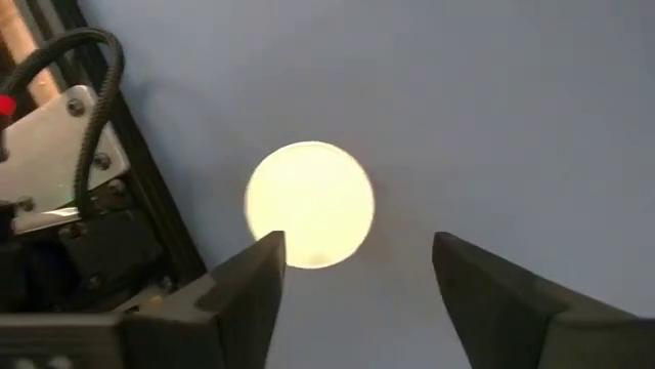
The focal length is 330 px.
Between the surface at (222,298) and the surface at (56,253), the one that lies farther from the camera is the surface at (56,253).
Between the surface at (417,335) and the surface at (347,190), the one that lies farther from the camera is the surface at (417,335).
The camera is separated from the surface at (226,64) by 0.181 meters.
